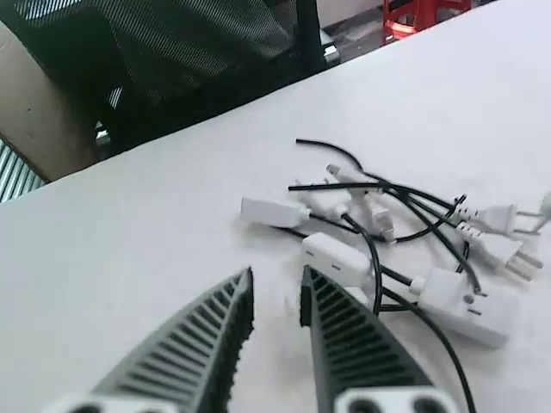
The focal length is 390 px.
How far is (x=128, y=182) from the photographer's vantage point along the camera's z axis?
0.43 metres

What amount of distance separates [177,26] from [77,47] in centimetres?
16.0

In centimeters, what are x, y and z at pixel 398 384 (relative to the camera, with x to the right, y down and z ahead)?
(2.5, 3.7, 8.1)

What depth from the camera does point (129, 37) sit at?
0.60 m

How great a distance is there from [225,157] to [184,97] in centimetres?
33.0

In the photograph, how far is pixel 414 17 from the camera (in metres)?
1.60

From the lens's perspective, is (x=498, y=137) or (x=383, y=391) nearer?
(x=383, y=391)

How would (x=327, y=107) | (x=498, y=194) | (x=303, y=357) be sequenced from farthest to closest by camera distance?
(x=327, y=107)
(x=498, y=194)
(x=303, y=357)

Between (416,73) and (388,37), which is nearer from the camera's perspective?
(416,73)

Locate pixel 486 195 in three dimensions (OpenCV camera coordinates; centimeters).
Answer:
(15.9, -0.8, 29.3)

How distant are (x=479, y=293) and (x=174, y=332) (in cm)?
19.2

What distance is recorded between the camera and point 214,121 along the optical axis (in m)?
0.48

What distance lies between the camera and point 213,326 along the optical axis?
9.8 centimetres

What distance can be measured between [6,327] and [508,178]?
0.43 m

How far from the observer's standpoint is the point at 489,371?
8.39 inches

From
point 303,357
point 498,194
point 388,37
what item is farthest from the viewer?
point 388,37

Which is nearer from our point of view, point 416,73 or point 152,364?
point 152,364

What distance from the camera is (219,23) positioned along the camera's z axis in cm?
62.5

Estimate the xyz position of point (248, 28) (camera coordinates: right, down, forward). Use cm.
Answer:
(-4.5, -29.5, 64.9)

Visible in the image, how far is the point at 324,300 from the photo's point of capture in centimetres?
10.8

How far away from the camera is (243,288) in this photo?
0.11 meters

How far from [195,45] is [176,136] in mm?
240

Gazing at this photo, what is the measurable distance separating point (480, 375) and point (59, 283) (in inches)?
13.32
